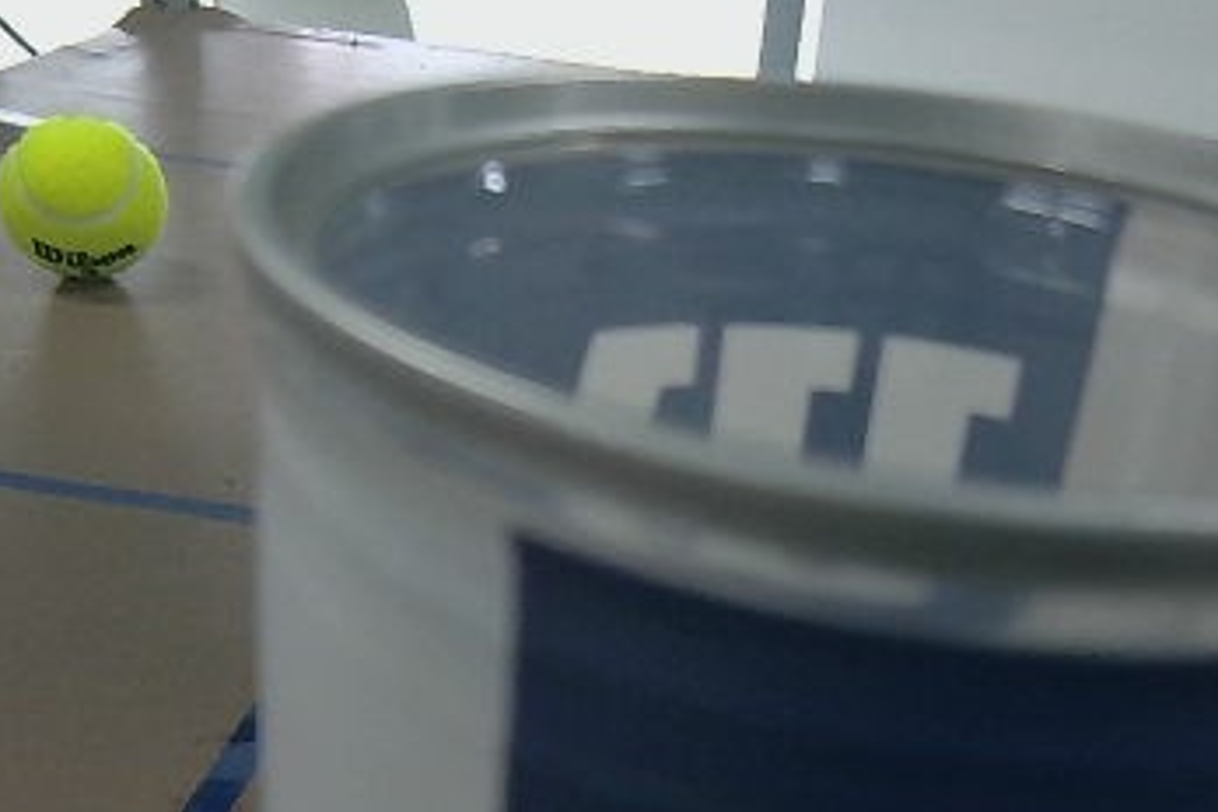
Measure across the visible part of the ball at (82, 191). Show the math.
Real span ≈ 6.6 cm
Edges: (82, 117), (82, 278)
Span in the image = 278 - 117 = 161 px
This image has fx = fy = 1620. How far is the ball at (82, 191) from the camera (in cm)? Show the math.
Distance from the camera = focal length × real span / span in the image = 1620 × 6.6 / 161 = 66.4 cm
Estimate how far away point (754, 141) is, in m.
0.163
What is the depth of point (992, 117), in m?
0.194
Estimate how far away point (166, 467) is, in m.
0.544
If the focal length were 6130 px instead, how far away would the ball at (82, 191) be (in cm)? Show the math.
Distance from the camera = focal length × real span / span in the image = 6130 × 6.6 / 161 = 251.3 cm
